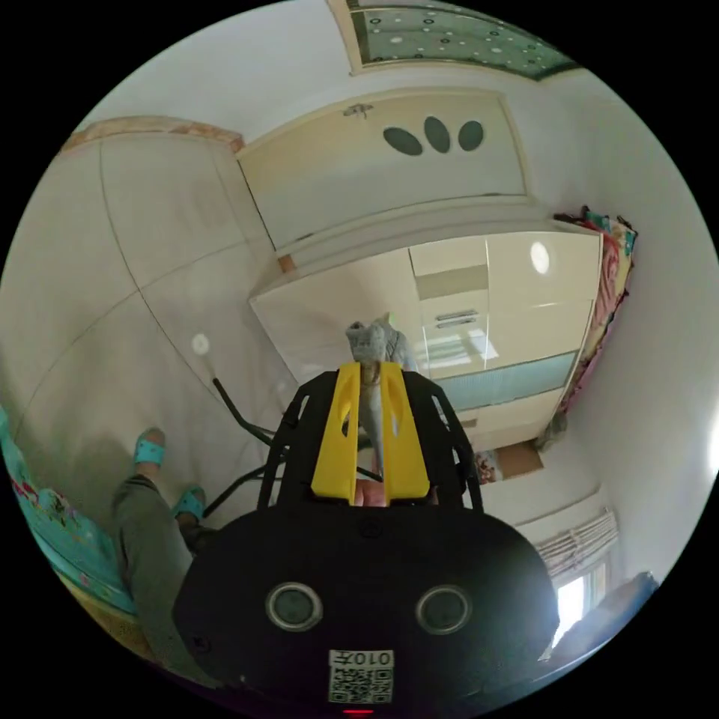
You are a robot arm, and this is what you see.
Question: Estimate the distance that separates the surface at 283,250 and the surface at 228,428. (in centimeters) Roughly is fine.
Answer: 140 cm

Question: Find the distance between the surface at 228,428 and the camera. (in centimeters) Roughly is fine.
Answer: 95 cm

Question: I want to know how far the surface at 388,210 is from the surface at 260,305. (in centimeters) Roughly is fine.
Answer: 114 cm

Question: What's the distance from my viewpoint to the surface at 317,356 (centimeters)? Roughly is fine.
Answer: 151 cm

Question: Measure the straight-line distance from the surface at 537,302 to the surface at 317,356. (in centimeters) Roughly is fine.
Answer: 163 cm

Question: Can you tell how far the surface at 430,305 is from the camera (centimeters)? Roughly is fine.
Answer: 121 cm

